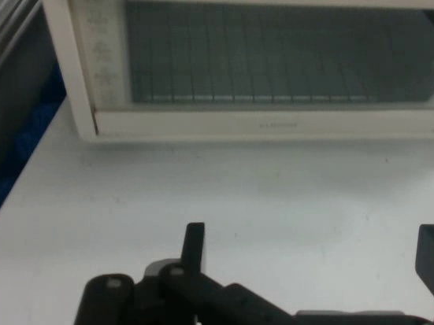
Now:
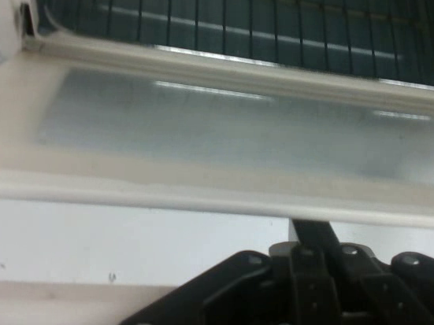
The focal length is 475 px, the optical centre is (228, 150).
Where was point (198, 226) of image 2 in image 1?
[239, 238]
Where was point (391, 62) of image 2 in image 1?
[365, 98]
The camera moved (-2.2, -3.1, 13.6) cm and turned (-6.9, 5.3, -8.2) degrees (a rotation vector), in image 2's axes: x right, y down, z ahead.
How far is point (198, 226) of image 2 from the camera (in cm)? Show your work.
In image 1: (239, 238)
Lens distortion: small
With the camera's turn undone = (239, 238) rotated by (6.9, -5.3, 8.2) degrees = (187, 178)
Parallax in y = 178 - 226 = -48 px
Pixels from centre = 178 - 150 = 28 px
Depth = (focal length × move down - pixels from centre × move ahead) / parallax = (475 × (-3.1) - 28 × 13.6) / (-48) = (-1472.5 - 380.8) / (-48) = -1853.3 / (-48) = 38.6 cm
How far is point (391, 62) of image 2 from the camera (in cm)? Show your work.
In image 1: (365, 98)
Lens distortion: small
With the camera's turn undone = (365, 98) rotated by (6.9, -5.3, 8.2) degrees = (331, 58)
Parallax in x = 331 - 391 = -60 px
Pixels from centre = 331 - 228 = 103 px
Depth = (focal length × move right - pixels from centre × move ahead) / parallax = (475 × (-2.2) - 103 × 13.6) / (-60) = (-1045 - 1400.8) / (-60) = -2445.8 / (-60) = 40.8 cm
